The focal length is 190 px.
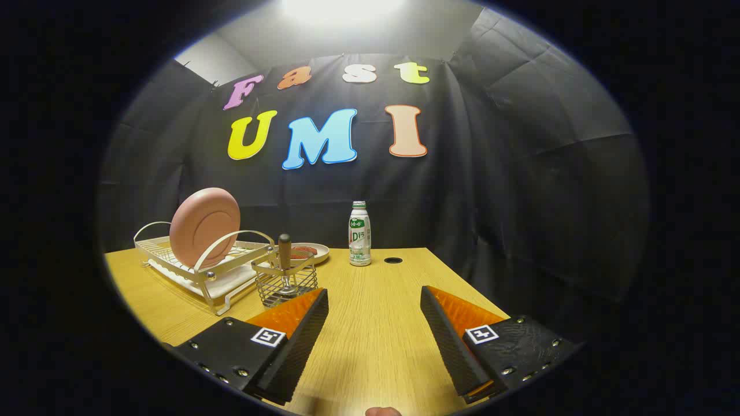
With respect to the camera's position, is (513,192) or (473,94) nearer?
(513,192)

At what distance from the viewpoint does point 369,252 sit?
0.505 meters

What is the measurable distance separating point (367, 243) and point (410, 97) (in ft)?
2.579

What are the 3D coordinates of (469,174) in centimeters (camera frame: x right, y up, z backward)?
(41.2, 20.7, -73.7)

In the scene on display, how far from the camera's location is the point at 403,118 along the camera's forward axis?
2.322 feet

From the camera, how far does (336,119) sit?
704mm

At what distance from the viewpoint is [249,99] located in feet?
2.307

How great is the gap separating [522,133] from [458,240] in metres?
0.555

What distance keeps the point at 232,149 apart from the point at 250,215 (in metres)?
0.421

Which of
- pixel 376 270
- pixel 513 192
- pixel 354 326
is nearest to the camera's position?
pixel 354 326

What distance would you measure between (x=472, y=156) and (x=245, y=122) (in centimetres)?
114.7

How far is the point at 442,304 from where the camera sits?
0.364ft

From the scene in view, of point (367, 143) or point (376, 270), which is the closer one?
point (376, 270)

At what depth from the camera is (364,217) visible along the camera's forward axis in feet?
1.614

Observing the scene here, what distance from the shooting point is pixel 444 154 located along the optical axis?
28.51 inches

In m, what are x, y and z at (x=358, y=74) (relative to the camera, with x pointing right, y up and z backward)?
(-0.087, 0.857, -0.722)

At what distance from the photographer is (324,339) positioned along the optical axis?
0.574 feet
